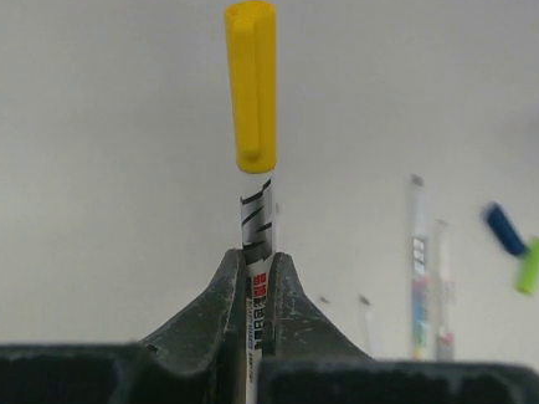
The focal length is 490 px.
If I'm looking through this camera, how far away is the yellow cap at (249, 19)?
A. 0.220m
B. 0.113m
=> B.
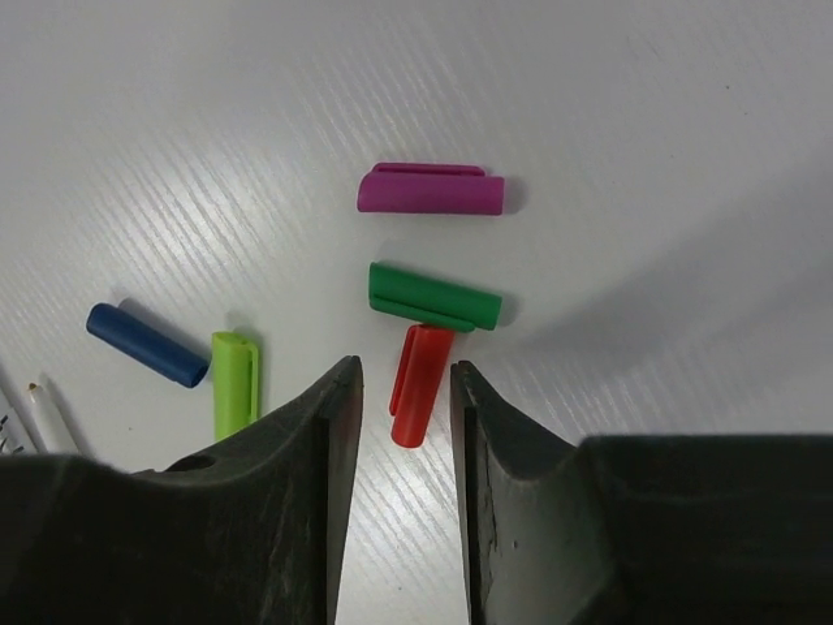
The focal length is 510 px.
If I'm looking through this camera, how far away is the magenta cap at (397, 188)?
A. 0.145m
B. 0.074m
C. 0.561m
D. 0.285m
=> A.
